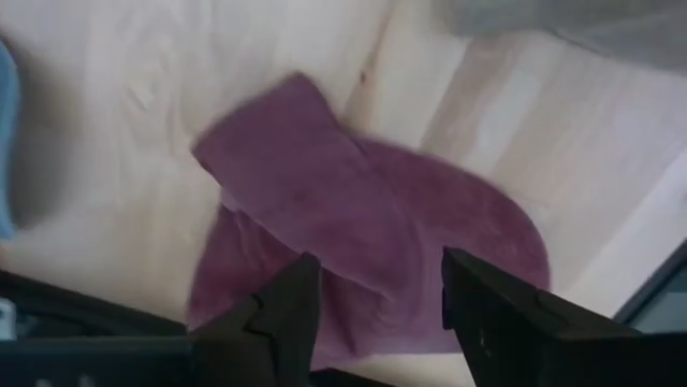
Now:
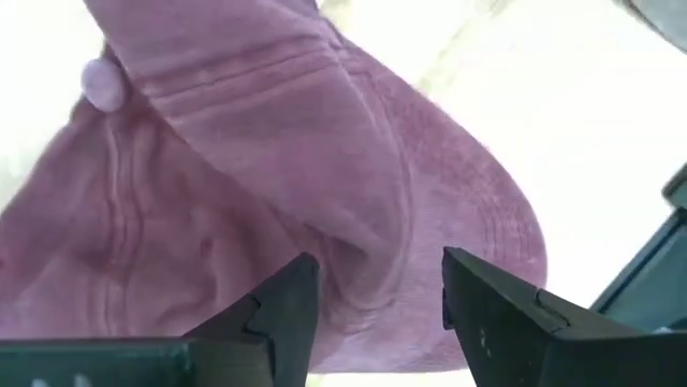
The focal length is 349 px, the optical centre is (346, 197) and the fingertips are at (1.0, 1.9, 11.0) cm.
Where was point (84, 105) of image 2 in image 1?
[223, 208]
